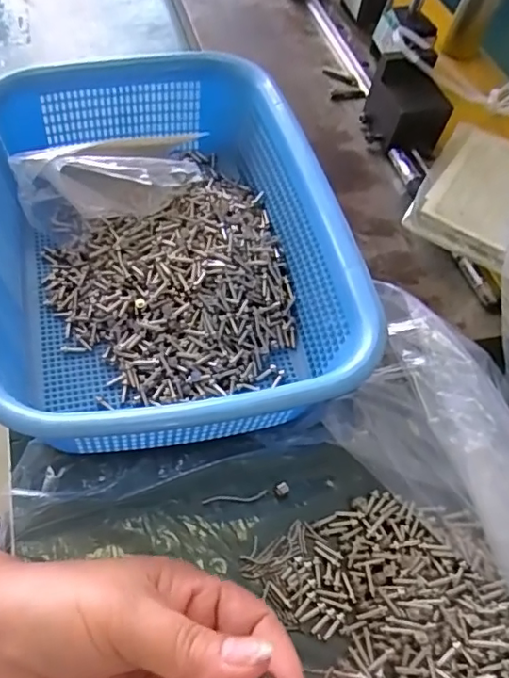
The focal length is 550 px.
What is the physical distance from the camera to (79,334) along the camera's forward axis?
0.339 meters

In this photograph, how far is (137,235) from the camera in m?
0.362

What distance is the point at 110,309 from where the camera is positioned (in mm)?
338

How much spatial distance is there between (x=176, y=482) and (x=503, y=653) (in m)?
0.168

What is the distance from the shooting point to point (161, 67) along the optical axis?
0.412 meters

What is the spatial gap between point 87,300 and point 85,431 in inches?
5.41

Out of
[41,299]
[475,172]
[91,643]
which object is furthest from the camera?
[475,172]

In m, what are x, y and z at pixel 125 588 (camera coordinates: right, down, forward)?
(-0.052, 0.100, 0.207)

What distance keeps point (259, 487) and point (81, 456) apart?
101 millimetres

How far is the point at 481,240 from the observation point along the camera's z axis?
376mm

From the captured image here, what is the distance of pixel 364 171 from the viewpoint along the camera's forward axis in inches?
17.36

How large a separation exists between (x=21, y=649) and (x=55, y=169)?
0.892 ft

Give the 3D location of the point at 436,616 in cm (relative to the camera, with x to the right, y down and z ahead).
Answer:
(8.2, 13.2, 27.0)

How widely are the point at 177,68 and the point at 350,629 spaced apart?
38.1 centimetres

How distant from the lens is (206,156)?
45.8cm

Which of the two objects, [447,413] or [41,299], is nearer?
[447,413]

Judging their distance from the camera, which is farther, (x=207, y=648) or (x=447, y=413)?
(x=447, y=413)

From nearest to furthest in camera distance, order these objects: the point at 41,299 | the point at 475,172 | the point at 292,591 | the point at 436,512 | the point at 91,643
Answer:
1. the point at 91,643
2. the point at 292,591
3. the point at 436,512
4. the point at 41,299
5. the point at 475,172

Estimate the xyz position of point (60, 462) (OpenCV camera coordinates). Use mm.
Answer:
(-111, 71, 294)

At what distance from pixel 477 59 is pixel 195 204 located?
0.315 meters

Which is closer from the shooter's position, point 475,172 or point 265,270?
point 265,270

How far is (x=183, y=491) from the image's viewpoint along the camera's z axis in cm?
28.6

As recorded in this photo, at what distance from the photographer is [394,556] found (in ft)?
0.940
